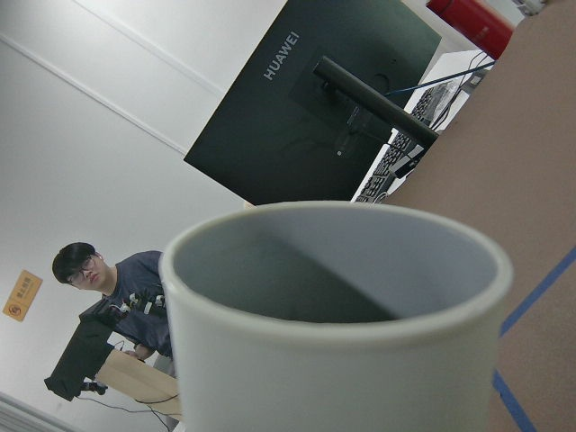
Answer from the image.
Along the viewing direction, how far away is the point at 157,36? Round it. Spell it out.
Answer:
Two hundred forty-two centimetres.
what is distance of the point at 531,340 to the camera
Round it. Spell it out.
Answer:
Thirty-two centimetres.
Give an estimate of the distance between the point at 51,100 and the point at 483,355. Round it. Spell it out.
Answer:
Two hundred ninety-three centimetres.
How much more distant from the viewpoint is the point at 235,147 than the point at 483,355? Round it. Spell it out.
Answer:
Sixty-nine centimetres.
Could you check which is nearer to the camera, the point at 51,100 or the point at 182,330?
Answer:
The point at 182,330.
